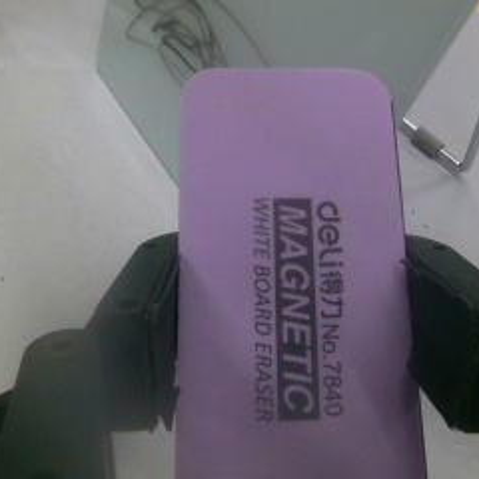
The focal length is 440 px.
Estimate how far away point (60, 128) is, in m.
0.255
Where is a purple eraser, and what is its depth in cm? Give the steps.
Location: (300, 396)
Endpoints: (180, 274), (404, 274)
Size in the image = 404 - 180 = 224 px
True size ~ 4.4 cm
Distance from the camera = focal length * true size / size in the image = 440 * 4.4 / 224 = 8.6 cm
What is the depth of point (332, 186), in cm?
8.7
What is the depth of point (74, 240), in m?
0.208
